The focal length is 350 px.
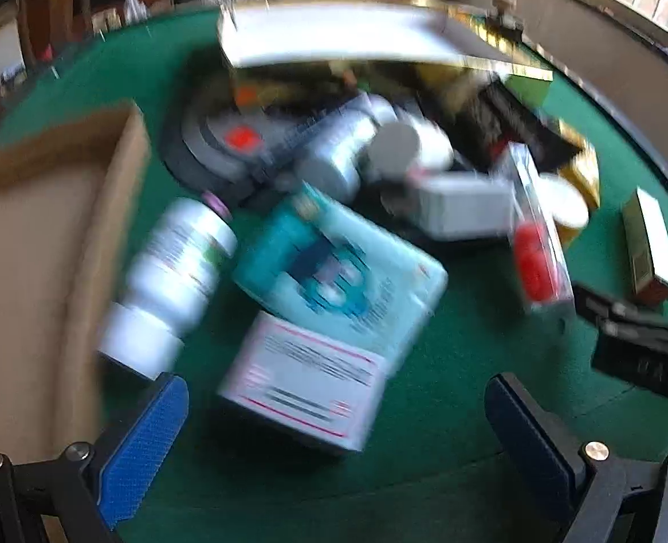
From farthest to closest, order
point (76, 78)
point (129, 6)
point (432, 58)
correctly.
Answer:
point (129, 6) → point (76, 78) → point (432, 58)

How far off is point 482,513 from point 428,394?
0.061 metres

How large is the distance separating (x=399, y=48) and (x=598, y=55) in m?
1.086

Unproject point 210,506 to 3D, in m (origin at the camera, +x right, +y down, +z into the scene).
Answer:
(-0.049, 0.094, 0.112)

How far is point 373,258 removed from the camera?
0.153 metres

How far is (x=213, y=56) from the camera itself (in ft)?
1.071

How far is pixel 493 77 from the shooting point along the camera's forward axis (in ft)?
0.710

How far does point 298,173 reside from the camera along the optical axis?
21.2 centimetres

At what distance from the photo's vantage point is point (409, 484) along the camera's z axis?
12.1 cm

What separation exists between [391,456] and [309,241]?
9.9 centimetres

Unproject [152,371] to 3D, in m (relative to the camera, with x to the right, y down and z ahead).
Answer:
(-0.082, 0.045, 0.140)

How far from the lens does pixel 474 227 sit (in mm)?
174

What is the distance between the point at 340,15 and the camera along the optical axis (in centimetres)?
38.5

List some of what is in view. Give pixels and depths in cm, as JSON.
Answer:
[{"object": "pink-striped box", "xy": [304, 385], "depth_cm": 11.8}]

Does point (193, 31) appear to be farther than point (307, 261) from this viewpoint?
Yes

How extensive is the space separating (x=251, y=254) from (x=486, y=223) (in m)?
0.121

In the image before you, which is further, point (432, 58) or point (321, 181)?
point (432, 58)

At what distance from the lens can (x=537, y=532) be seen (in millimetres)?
104
